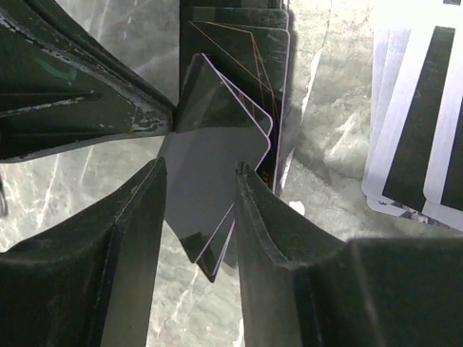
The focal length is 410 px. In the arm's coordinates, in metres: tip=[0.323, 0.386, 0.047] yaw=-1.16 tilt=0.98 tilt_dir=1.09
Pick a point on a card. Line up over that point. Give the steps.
Card: at (397, 166)
Where the gripper would land: (240, 156)
Offset right in the image ≈ 0.058 m
Offset up in the image ≈ 0.006 m (measured in the arm's xy plane; from this camera angle, the point appears below the landing spot)
Image right, in the arm's axes = (cos(yaw), sin(yaw)) = (cos(-1.16), sin(-1.16)) = (0.399, -0.917)
Image up, in the arm's axes = (-sin(yaw), cos(yaw)) = (0.917, 0.399)
Move = offset right × image right + offset up × image up = 0.058 × (0.399, -0.917) + 0.006 × (0.917, 0.399) = (0.029, -0.051) m
New position = tip + move = (0.323, 0.386) + (0.029, -0.051) = (0.352, 0.335) m
Length of the move = √(0.029² + (-0.051)²) = 0.059 m
Already lined up (within 0.02 m)? 0.059 ≥ 0.02, so no
